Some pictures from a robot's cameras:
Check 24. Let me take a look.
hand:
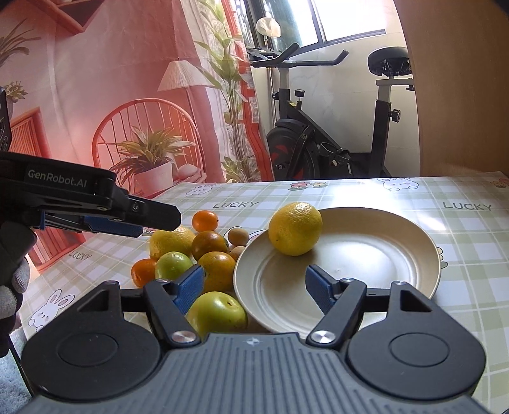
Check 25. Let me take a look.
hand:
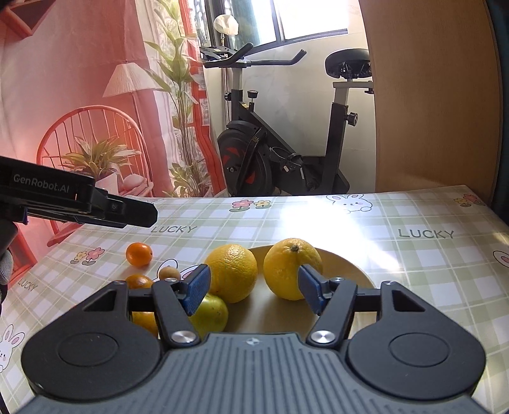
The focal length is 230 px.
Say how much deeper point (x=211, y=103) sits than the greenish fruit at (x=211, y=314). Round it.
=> 109 cm
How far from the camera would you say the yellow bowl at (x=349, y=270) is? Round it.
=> 21 cm
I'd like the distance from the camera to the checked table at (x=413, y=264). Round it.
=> 22 cm
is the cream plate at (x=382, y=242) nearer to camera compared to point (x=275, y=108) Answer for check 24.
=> yes
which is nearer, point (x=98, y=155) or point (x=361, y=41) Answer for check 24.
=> point (x=98, y=155)
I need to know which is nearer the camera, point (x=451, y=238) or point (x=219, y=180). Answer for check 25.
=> point (x=451, y=238)
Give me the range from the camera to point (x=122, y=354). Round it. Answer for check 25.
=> 5 cm
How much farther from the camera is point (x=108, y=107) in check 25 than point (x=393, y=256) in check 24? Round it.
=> 42 cm
